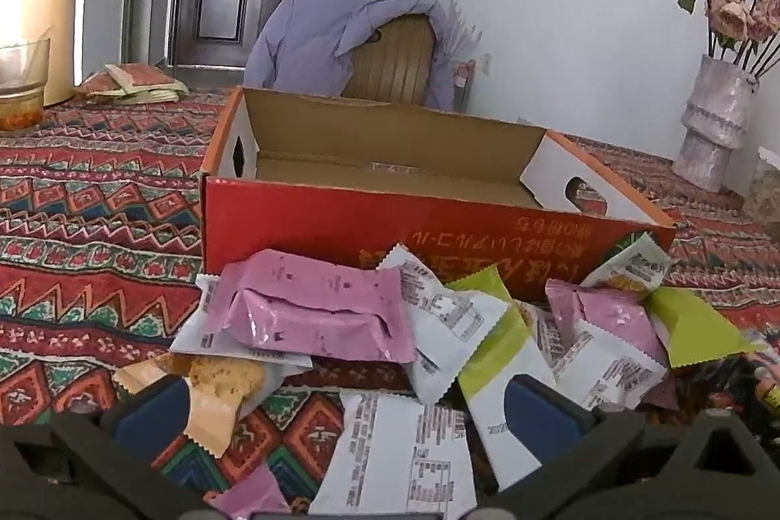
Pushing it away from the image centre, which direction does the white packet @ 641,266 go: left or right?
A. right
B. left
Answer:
A
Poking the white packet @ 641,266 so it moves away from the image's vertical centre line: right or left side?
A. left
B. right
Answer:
A
